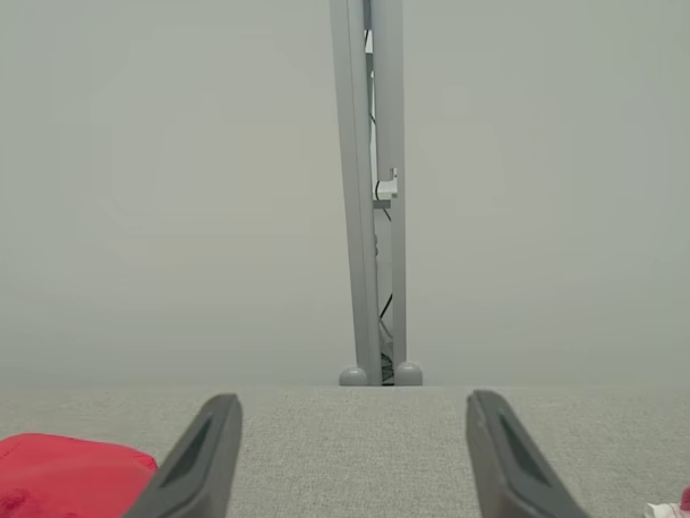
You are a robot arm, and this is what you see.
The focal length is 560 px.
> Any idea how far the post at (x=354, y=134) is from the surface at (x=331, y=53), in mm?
88 millimeters
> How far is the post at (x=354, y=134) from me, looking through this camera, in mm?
693 millimeters
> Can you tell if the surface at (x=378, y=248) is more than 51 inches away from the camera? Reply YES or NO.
NO
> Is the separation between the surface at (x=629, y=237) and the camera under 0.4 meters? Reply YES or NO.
NO
